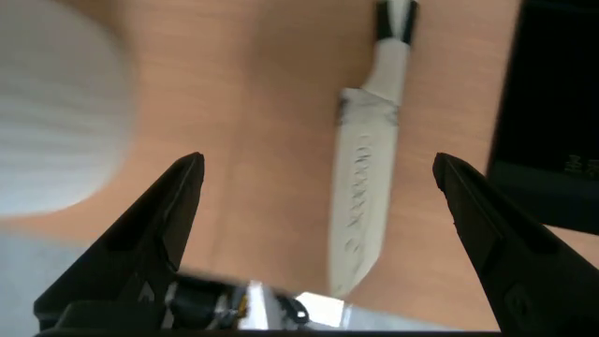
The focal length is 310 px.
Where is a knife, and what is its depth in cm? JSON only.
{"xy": [371, 102], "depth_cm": 24.1}
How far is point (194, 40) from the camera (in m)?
0.259
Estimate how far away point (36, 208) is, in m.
0.226
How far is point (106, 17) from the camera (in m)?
0.261
